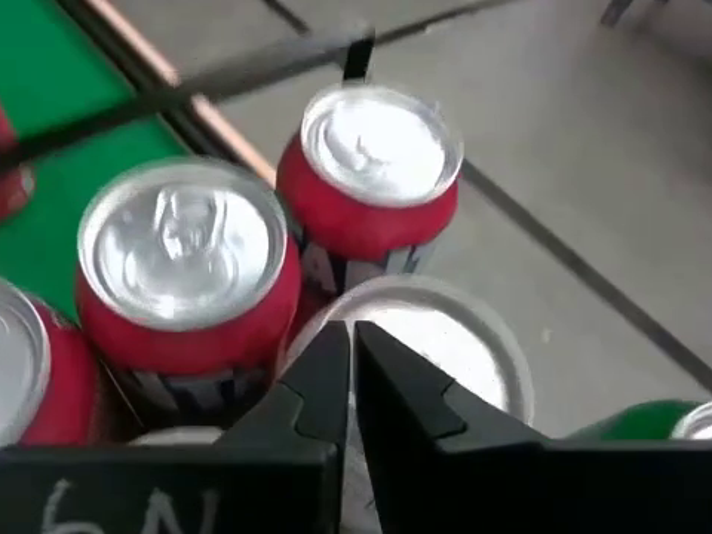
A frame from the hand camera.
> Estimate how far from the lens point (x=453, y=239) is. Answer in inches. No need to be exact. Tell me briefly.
Point (x=453, y=239) sits 58 inches from the camera.
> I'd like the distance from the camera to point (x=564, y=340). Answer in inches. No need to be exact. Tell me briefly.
The z-distance from the camera to point (x=564, y=340) is 53 inches.
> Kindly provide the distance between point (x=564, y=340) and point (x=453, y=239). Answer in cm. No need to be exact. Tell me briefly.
The distance of point (x=564, y=340) from point (x=453, y=239) is about 41 centimetres.
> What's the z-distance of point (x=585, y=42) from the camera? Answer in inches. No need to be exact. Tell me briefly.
Seen from the camera, point (x=585, y=42) lies at a depth of 88 inches.
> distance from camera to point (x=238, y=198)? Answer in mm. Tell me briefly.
From the lens, point (x=238, y=198) is about 135 millimetres away.
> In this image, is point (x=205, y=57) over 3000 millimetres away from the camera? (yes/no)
No
